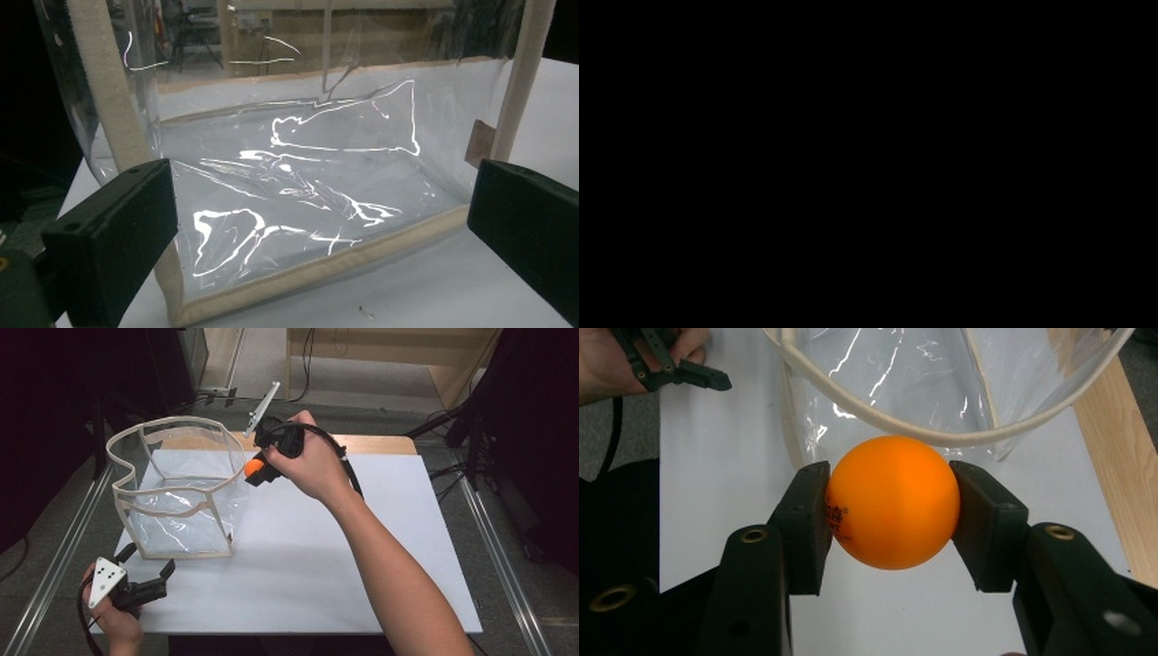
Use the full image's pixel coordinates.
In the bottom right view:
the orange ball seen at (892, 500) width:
4 centimeters.
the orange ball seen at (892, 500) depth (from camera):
8 centimeters.
